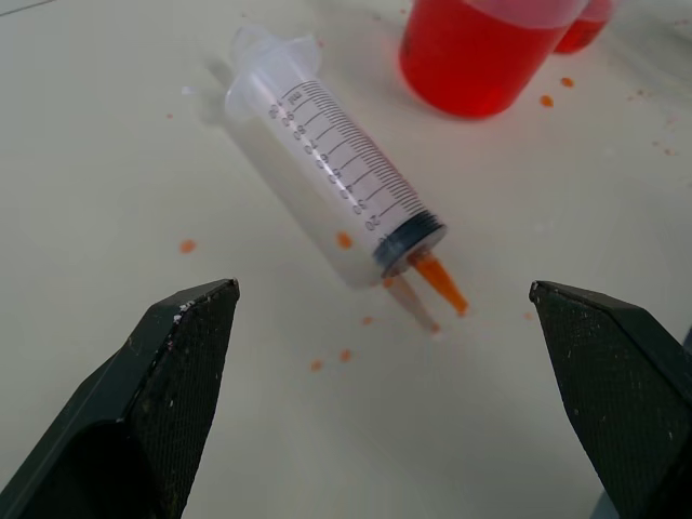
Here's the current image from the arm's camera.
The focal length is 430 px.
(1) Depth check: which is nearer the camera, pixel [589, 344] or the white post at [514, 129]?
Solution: no white post in this image
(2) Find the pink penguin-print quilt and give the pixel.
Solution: not in view
